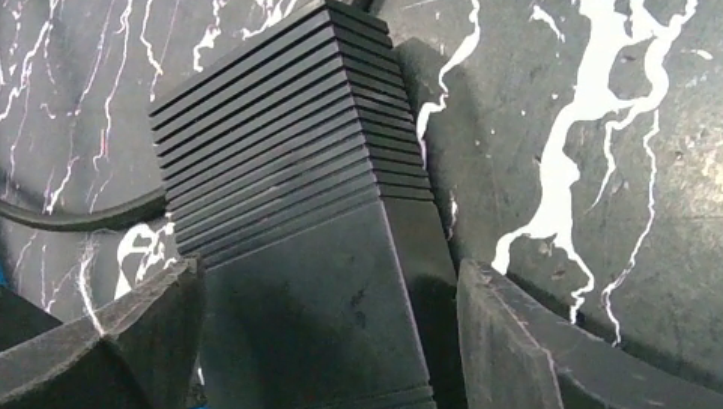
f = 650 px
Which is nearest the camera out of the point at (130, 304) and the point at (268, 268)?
The point at (130, 304).
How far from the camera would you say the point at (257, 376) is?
15.7 centimeters.
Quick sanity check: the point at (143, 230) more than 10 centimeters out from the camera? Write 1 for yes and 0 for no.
1
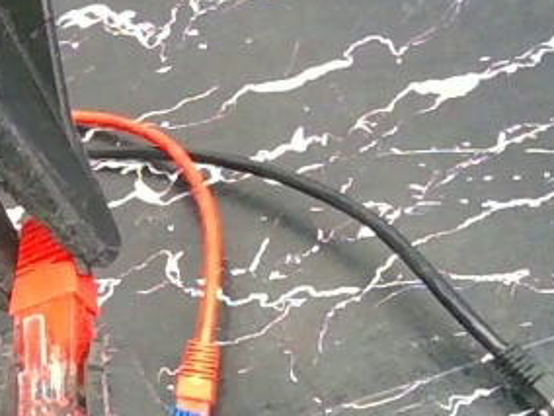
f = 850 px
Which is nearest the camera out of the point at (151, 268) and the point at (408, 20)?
The point at (151, 268).
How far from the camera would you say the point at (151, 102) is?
41.4 centimeters.
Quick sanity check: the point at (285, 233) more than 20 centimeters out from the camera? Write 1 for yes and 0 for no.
1
